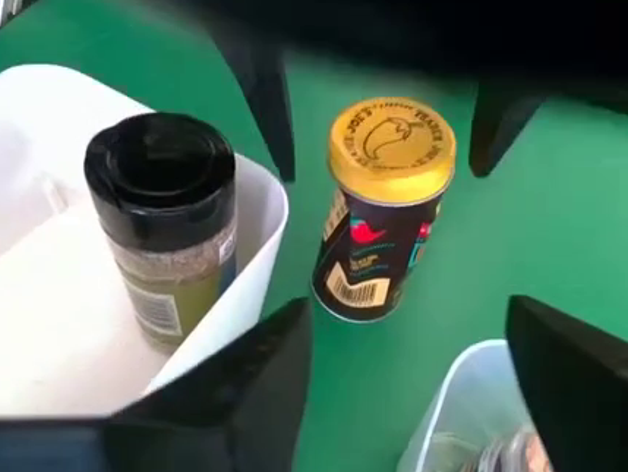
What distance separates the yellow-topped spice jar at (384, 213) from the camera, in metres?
0.177
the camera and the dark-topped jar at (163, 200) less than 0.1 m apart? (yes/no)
no
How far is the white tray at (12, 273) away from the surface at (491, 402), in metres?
0.228
